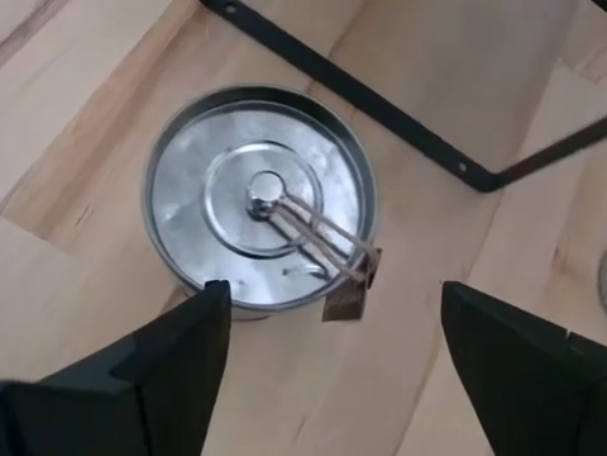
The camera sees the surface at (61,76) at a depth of 21.7 centimeters.
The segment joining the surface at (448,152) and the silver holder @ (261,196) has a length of 16.7 centimeters.
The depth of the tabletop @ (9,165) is 20.1 centimeters.
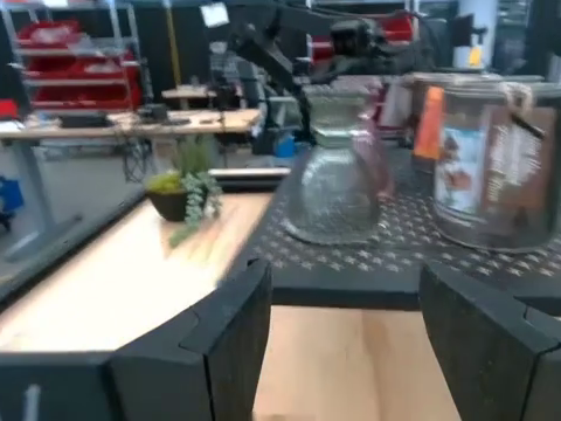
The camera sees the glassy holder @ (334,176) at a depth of 23.2 centimeters.
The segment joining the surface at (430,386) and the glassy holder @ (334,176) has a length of 19.1 centimeters.
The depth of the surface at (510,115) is 17.5 centimeters.
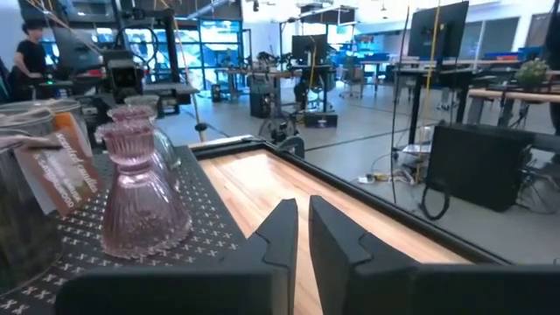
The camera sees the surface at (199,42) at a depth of 541.8 centimeters.
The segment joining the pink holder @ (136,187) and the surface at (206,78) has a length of 585.4 centimeters.
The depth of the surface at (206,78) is 567.3 centimeters.
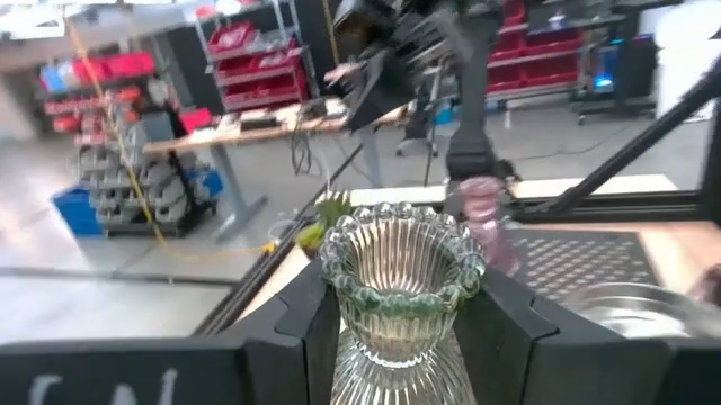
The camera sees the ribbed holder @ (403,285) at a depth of 10.3 centimeters.
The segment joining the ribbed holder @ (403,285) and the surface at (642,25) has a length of 394.8 centimeters.
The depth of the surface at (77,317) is 219.8 centimeters.
